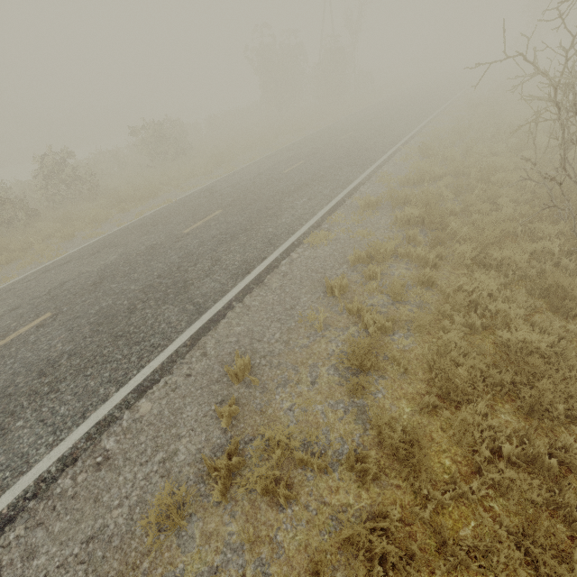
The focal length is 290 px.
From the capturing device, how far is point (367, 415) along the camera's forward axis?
3.90 m

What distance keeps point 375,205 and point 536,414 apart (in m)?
6.64

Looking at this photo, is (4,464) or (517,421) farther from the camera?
(4,464)

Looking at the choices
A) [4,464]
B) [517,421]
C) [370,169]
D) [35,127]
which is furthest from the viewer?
[35,127]

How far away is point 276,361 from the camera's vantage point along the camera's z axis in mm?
4832

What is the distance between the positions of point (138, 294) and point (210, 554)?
5310 mm

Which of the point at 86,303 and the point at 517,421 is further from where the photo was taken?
the point at 86,303

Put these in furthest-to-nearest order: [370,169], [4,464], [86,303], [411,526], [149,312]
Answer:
[370,169] > [86,303] > [149,312] > [4,464] > [411,526]

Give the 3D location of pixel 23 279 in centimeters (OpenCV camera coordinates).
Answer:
(-790, -26, 861)

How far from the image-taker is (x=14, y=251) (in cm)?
1098

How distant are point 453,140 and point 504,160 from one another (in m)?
4.21

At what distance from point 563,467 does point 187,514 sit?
424 centimetres

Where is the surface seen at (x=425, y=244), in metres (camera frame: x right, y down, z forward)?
(3.29, -1.05, 6.91)

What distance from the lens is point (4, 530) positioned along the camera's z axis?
343 centimetres

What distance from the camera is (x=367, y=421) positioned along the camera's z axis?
3.84 meters

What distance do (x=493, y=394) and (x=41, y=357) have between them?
25.1 ft

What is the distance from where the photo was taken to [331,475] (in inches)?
130

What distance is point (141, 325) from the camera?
5852mm

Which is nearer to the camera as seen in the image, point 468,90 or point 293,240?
point 293,240

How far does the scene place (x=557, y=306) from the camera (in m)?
4.79

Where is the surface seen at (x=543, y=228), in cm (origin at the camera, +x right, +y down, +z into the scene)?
(562, -132, 637)

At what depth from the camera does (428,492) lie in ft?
10.3
